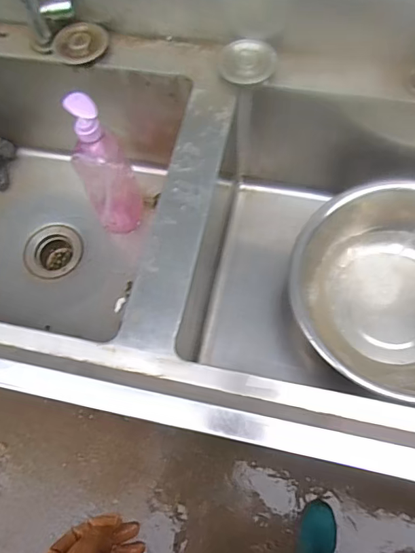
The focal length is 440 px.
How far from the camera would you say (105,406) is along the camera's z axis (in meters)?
1.070

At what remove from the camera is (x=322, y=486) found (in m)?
1.109

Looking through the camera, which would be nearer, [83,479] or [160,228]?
[160,228]

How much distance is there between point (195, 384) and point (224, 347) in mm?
242

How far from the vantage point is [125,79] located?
0.692m

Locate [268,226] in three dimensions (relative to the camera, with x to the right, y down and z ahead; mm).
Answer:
(112, -91, 818)

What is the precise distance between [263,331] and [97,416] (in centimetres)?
63.3

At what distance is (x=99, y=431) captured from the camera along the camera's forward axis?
1.152m

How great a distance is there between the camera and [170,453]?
1.136m

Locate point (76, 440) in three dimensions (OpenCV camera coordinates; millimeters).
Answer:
(-347, 434, 1145)

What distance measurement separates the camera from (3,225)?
2.812 feet

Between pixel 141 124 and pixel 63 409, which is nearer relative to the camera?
pixel 141 124

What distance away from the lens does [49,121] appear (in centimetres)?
90.7

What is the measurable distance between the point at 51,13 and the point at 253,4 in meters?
0.303

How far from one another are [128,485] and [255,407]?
74.7 cm

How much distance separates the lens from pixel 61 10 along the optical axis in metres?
0.657

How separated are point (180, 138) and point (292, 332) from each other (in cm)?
37.0

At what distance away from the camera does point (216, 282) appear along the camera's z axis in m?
0.772

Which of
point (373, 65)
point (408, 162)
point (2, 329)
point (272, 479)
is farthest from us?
point (272, 479)

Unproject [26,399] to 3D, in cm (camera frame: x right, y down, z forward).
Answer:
(-48.8, 33.0, 116.6)

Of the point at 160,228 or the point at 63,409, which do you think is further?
the point at 63,409

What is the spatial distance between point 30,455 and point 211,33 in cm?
106.2

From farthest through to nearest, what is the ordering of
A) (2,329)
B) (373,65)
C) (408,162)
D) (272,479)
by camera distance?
(272,479), (408,162), (373,65), (2,329)
